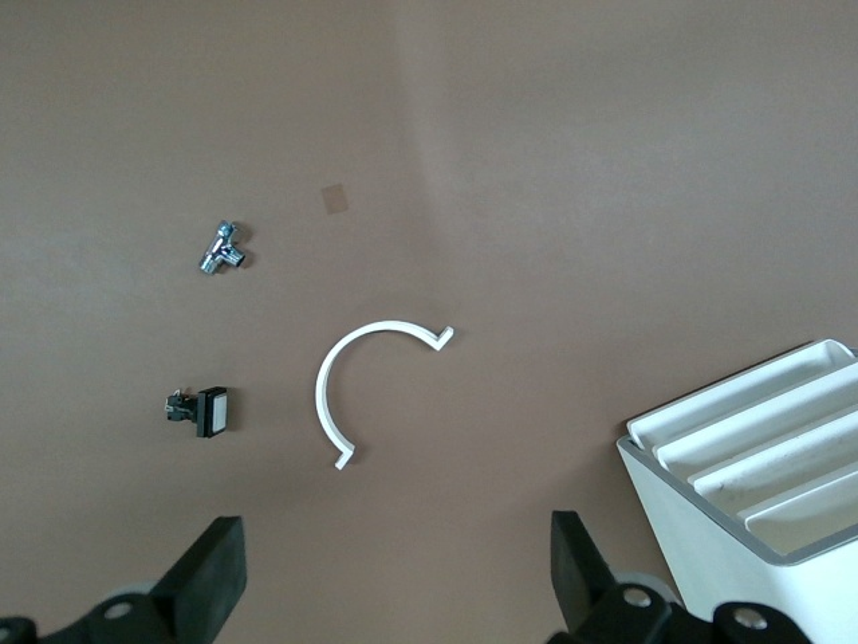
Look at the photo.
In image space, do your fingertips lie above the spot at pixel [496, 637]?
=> Yes
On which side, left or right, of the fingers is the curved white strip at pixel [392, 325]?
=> Left
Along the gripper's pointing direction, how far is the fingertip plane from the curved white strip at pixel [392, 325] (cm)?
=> Roughly 41.5 cm
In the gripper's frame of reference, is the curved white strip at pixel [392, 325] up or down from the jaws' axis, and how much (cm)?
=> Up: 2.9 cm
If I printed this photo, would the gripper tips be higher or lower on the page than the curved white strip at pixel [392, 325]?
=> Lower
